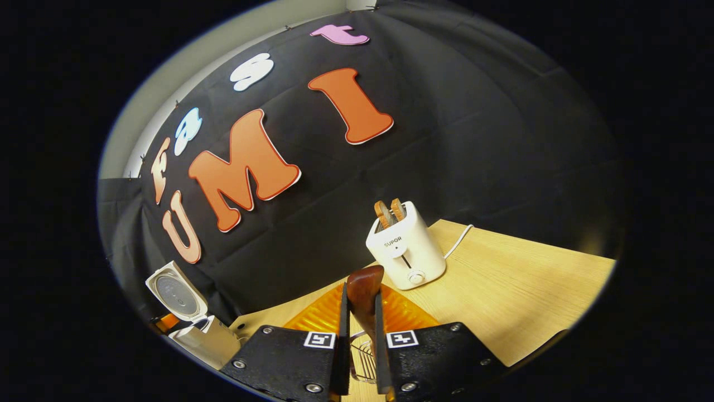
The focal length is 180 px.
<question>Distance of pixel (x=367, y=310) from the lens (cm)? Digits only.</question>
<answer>10.9</answer>
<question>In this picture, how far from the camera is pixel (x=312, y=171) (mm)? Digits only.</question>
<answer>466</answer>
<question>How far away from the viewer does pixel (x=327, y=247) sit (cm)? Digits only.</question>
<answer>52.4</answer>
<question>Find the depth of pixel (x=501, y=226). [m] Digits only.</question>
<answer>0.449</answer>
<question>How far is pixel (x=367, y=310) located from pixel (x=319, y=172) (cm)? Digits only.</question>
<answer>42.2</answer>
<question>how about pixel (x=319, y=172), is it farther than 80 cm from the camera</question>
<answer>No</answer>
